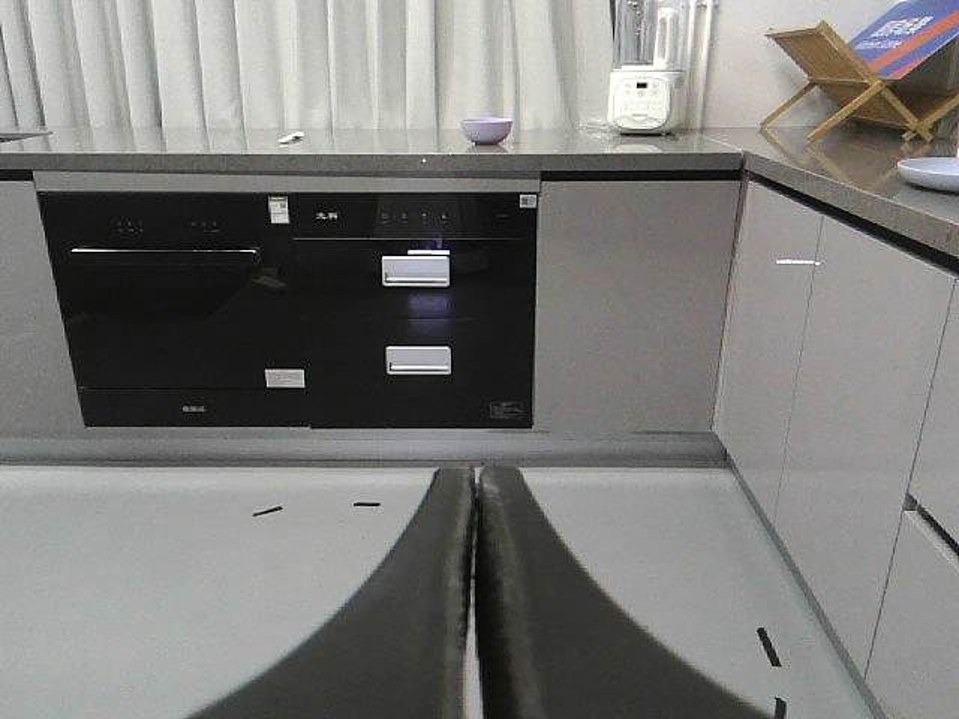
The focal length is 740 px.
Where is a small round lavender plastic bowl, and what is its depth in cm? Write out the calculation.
Pixel: (487, 131)
Edges: (462, 131), (510, 131)
Size in pixels = 510 − 462 = 48 px
Physical size ≈ 11.7 cm
Depth = focal length × physical size ÷ size in pixels = 740 × 11.7 ÷ 48 = 180.4 cm
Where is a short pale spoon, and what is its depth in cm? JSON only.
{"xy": [292, 138], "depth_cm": 197.4}
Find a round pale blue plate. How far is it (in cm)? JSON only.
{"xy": [932, 176], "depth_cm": 112.5}
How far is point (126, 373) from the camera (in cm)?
189.4
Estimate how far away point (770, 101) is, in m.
2.216
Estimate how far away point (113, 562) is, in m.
1.602
